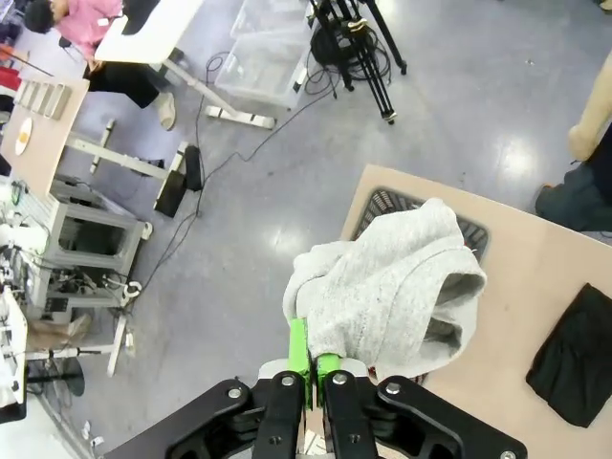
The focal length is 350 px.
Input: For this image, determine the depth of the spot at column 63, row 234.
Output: 1.98 m
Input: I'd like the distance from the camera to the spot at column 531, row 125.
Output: 1.34 m
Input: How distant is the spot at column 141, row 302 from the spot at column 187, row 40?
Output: 1.98 m
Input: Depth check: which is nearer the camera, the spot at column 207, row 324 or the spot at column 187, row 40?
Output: the spot at column 207, row 324
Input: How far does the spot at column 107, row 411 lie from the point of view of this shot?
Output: 2.13 m
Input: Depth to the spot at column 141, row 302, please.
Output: 2.08 m
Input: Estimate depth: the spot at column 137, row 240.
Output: 2.02 m
